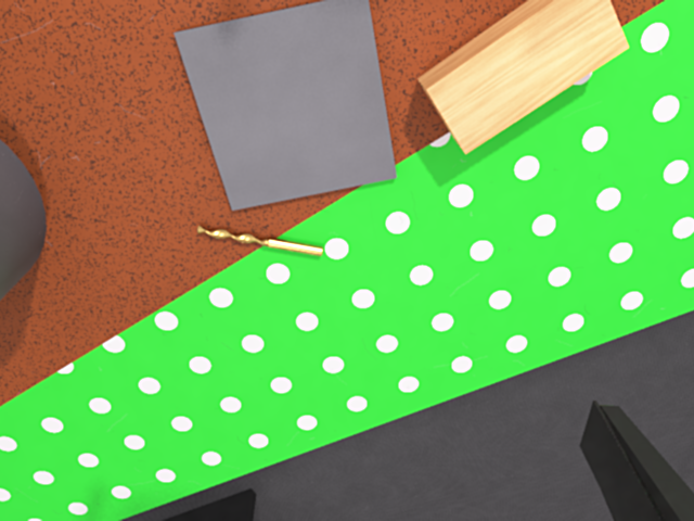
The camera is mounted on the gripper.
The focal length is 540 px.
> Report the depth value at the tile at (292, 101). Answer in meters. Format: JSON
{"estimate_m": 0.23}
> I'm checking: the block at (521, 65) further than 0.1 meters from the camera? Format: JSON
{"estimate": true}
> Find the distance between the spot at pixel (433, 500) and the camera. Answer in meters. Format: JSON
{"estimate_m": 1.77}
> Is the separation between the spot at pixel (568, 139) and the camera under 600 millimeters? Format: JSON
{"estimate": true}
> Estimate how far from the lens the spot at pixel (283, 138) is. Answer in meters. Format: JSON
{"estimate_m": 0.24}
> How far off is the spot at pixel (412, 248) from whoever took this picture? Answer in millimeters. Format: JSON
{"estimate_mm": 272}
